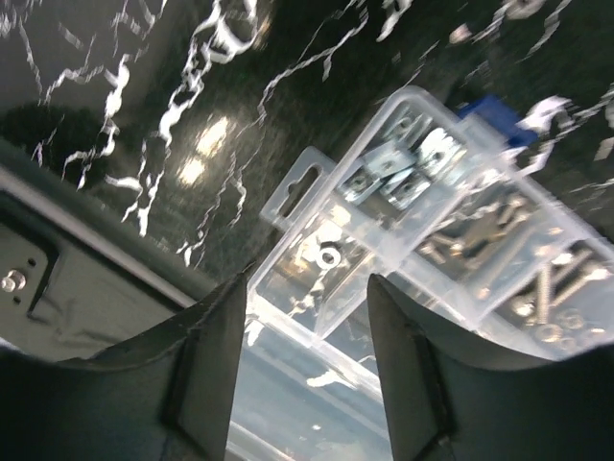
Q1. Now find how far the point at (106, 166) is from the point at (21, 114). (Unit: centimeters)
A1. ~5.7 cm

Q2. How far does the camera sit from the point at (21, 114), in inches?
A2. ~8.7 in

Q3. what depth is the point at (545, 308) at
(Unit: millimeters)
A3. ~201 mm

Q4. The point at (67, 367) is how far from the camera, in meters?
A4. ~0.041 m

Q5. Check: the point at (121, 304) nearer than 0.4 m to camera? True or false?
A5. True

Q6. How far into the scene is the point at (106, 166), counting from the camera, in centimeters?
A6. ~22.7 cm

